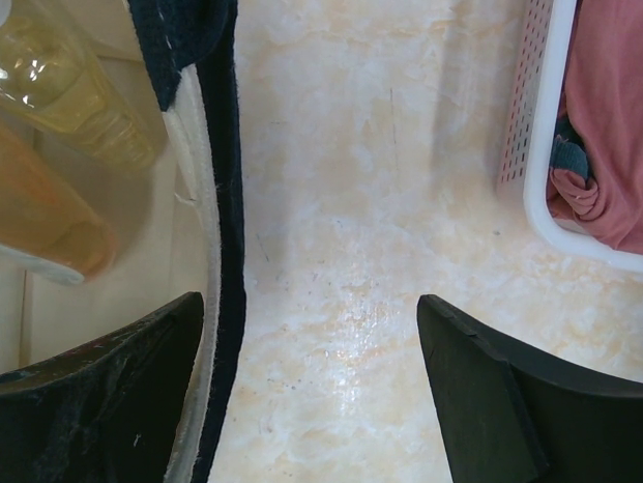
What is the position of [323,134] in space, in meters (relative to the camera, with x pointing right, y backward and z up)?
(0.002, -0.331, 0.087)

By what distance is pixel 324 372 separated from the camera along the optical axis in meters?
0.341

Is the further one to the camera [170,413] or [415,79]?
[415,79]

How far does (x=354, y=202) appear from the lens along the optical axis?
33.7 centimetres

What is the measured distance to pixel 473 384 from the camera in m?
0.098

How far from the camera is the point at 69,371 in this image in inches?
3.06

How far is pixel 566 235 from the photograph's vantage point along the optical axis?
24.9 centimetres

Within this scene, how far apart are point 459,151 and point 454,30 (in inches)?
4.00

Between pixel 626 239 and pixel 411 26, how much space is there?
228 millimetres

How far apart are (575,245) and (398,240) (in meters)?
0.132

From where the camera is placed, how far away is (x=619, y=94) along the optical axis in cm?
25.3

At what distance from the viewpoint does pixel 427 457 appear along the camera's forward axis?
35.8 centimetres

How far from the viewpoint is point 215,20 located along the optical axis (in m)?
0.079

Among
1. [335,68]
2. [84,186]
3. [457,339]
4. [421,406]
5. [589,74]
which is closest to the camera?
[457,339]

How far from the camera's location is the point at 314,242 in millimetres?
334

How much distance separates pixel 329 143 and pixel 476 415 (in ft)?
0.875

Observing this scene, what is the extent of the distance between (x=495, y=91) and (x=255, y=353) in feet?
0.990

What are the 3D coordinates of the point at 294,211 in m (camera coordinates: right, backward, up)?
(-0.022, -0.331, 0.024)

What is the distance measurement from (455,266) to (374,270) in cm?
7.2

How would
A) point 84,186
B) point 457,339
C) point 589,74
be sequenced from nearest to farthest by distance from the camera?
point 457,339, point 589,74, point 84,186

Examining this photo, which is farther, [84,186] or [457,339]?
[84,186]

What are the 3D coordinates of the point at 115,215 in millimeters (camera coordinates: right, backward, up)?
(-157, -308, 20)
